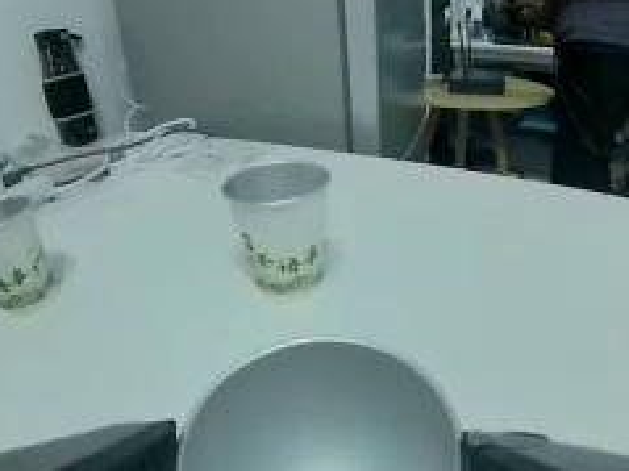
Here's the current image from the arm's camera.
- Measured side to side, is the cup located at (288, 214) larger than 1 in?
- yep
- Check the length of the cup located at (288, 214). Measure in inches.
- approx. 3.9 in
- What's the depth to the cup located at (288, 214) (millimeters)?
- approx. 251 mm
